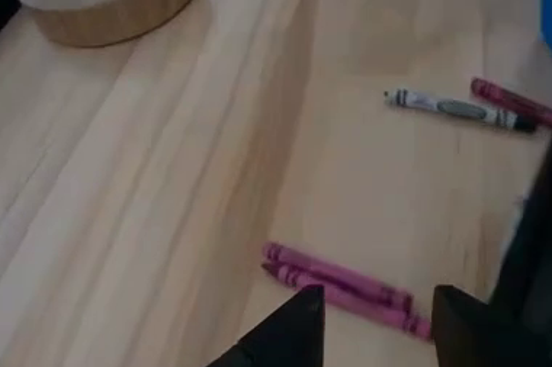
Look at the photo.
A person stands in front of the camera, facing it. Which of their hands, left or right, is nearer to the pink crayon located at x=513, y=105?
left
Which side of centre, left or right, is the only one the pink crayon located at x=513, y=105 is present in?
right
